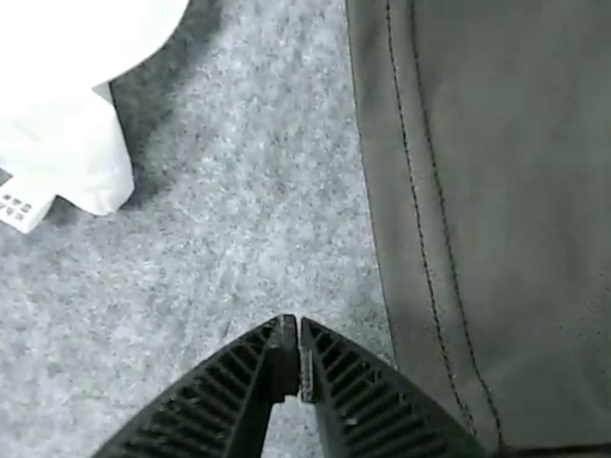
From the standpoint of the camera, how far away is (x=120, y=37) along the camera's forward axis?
0.141 metres

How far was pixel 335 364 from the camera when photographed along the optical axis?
108 millimetres

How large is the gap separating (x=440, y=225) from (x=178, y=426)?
8.4 cm

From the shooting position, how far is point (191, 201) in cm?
15.3

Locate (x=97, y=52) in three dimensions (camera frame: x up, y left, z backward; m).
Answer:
(0.045, 0.052, -0.140)

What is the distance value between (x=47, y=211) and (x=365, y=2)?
0.355 feet

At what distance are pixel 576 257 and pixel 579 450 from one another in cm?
4.7

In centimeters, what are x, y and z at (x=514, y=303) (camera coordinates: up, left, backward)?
(-1.9, -5.3, -13.7)

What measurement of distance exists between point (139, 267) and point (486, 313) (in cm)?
9.5

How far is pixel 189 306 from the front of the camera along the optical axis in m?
0.150

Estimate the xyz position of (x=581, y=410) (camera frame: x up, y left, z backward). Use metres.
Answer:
(-0.044, -0.067, -0.131)

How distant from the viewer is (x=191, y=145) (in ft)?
0.510

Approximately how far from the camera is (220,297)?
0.488 ft

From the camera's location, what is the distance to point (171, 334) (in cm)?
15.0

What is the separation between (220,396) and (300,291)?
0.050 meters

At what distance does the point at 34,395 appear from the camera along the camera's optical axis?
15.3 centimetres

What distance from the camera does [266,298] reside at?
0.481 feet
